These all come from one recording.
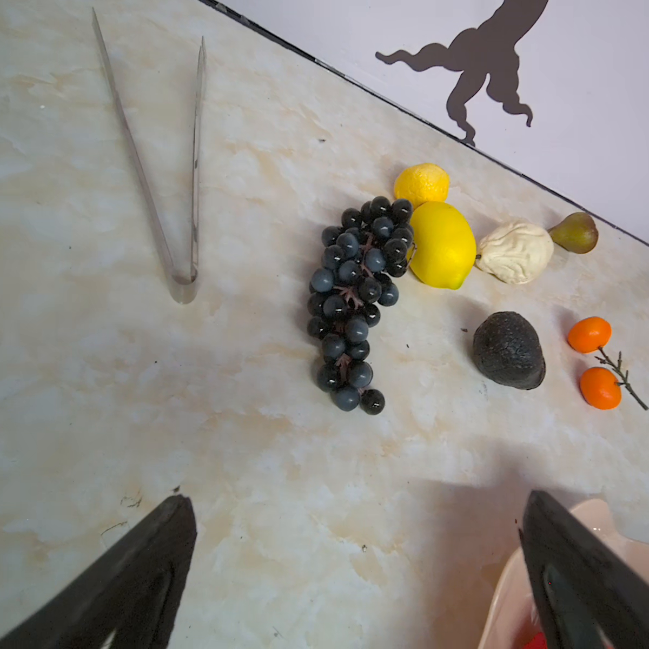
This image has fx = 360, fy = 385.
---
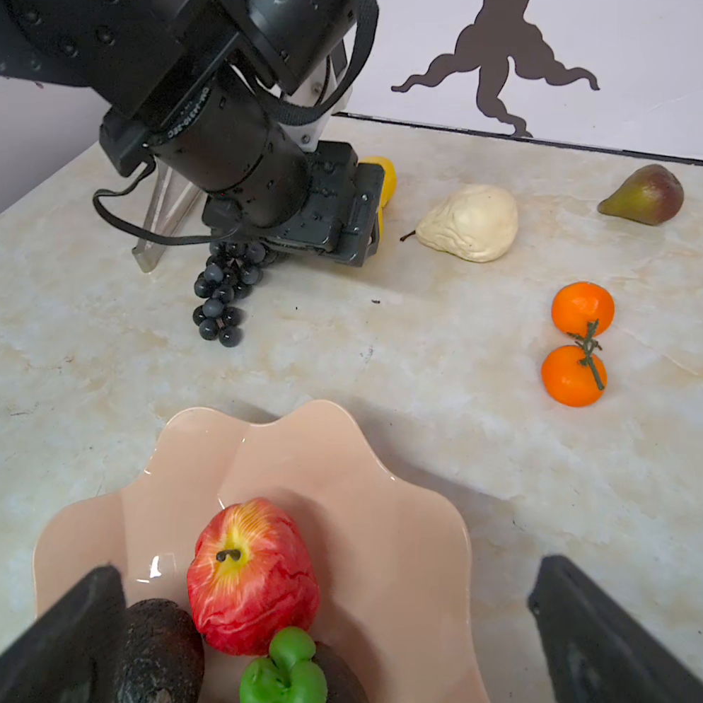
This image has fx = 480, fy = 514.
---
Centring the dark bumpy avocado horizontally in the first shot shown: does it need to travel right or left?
Left

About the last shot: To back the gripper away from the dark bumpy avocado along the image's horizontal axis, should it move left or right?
Right

